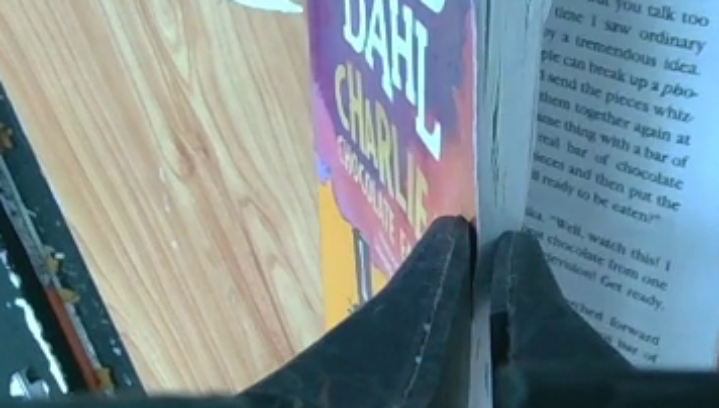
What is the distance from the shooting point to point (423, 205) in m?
0.16

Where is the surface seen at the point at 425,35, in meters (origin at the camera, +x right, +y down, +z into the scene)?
(0.012, -0.029, 0.148)

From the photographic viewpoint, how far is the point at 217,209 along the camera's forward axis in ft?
1.13

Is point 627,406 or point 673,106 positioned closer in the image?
point 627,406

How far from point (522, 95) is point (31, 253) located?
0.29 metres

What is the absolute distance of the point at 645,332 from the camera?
0.17 meters

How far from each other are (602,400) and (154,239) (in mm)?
333

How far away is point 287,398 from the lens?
8.0 centimetres

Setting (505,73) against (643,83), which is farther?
(643,83)

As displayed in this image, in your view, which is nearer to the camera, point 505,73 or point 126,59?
point 505,73

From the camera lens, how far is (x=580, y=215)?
172 mm

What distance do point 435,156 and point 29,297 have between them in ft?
0.90

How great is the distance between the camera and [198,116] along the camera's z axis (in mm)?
336

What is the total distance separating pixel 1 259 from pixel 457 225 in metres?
0.29

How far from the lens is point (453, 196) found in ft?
0.48

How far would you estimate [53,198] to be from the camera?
371 millimetres

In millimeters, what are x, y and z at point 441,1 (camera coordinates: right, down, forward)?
(13, -33, 138)

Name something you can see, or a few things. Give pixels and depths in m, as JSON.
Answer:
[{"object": "Roald Dahl paperback", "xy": [384, 1], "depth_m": 0.167}]
